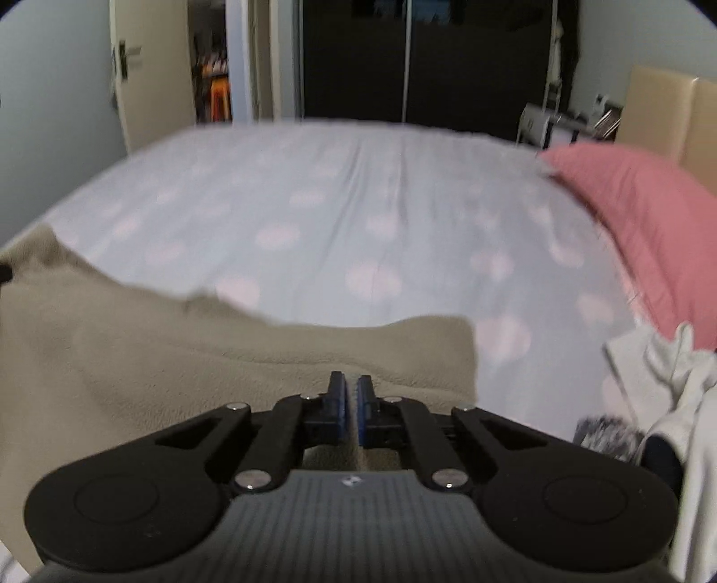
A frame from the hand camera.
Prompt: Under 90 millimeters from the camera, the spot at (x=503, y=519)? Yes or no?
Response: Yes

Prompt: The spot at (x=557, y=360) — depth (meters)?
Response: 0.333 meters

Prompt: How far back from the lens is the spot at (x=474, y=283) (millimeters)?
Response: 436 millimeters

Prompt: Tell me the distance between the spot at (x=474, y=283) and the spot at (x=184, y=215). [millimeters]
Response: 526 millimeters

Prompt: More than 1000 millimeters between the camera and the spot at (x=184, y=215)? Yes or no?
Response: No

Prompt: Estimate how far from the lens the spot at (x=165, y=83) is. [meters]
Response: 1.666 meters

